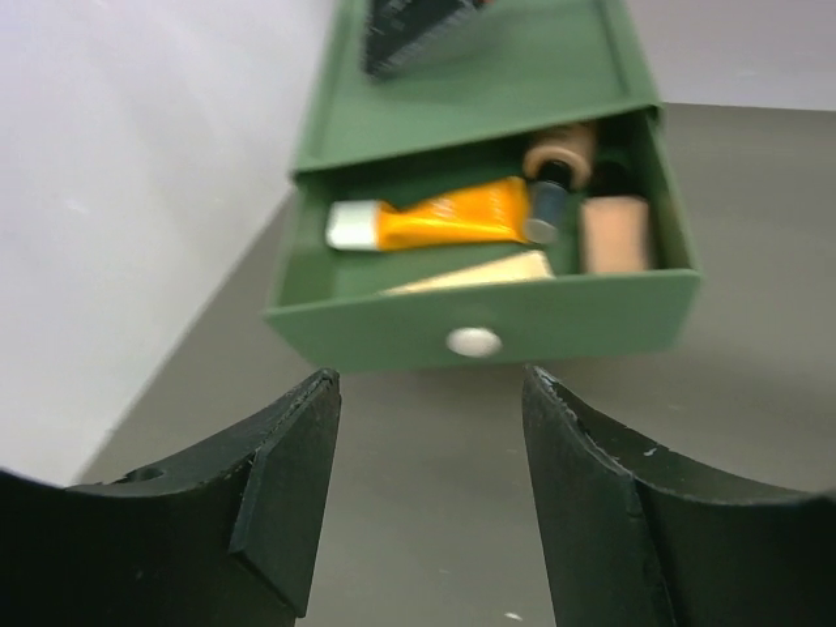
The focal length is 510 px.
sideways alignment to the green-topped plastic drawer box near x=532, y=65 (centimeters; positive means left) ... -5.5
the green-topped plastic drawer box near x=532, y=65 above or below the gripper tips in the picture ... above
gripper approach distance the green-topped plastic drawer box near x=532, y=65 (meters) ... 0.198
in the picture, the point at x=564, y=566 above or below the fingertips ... below
